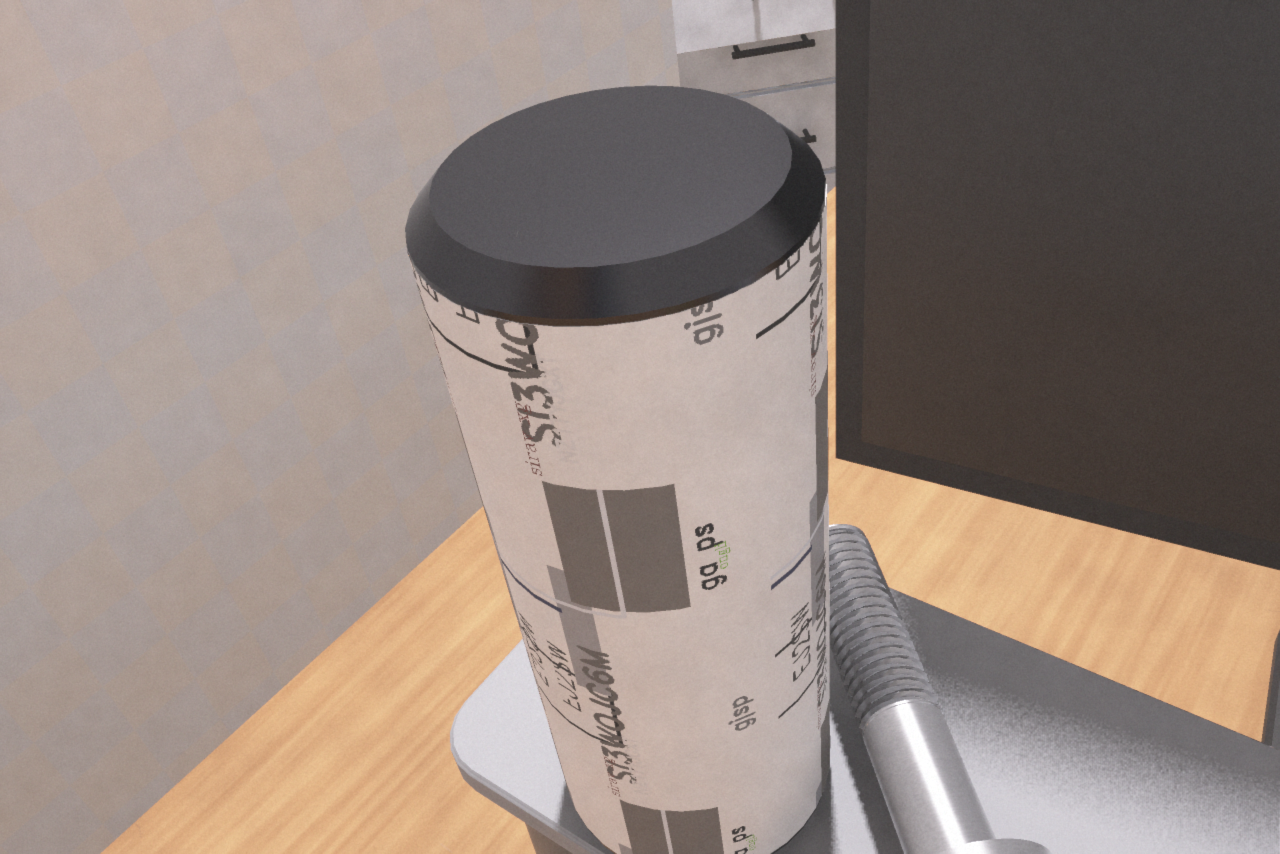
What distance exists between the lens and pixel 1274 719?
38.4 centimetres

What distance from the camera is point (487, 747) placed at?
0.233 m

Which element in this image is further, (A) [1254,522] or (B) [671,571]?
(A) [1254,522]

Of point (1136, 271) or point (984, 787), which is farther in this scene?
point (1136, 271)

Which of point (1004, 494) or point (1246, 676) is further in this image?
point (1246, 676)

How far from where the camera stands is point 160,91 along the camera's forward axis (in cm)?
59.8

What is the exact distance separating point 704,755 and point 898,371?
0.186 meters

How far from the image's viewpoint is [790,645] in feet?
0.554

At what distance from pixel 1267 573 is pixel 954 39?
0.961 ft

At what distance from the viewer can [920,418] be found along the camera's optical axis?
343 millimetres

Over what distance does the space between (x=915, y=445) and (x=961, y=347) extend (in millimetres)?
44

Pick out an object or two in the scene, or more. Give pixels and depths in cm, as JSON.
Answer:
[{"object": "can", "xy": [650, 445], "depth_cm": 13.2}]

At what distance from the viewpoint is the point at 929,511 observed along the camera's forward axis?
488 mm

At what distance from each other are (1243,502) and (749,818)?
0.635 ft

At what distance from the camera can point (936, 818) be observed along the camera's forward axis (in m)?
0.186

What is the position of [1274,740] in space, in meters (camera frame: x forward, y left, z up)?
(0.378, -0.217, -0.107)

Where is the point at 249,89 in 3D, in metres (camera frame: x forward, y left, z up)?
(0.640, 0.226, 0.195)

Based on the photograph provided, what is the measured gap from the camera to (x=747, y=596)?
155 millimetres
